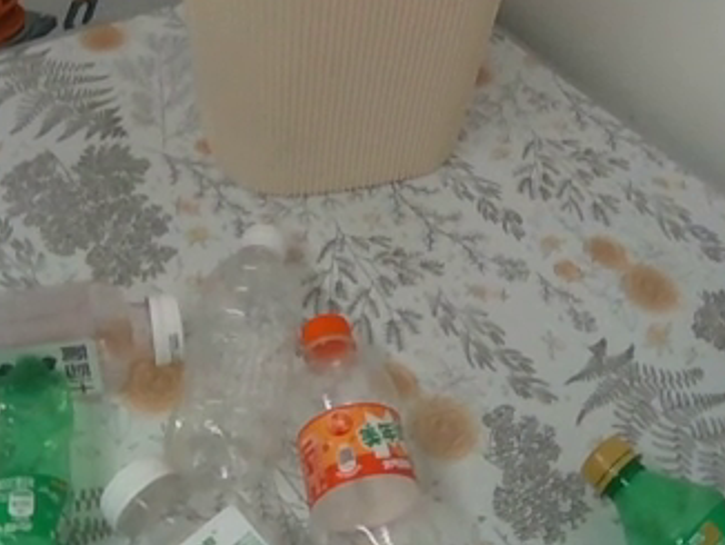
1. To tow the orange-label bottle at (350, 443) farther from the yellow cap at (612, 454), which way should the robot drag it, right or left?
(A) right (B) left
(B) left
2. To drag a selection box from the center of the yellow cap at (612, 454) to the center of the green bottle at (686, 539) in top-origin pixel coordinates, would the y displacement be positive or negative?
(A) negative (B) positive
(B) positive
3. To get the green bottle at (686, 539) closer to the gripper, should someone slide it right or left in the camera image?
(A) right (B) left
(B) left
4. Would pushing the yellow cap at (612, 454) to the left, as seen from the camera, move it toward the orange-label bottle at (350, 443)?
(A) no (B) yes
(B) yes
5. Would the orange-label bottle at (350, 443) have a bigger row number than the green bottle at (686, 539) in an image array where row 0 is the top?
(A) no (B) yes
(A) no
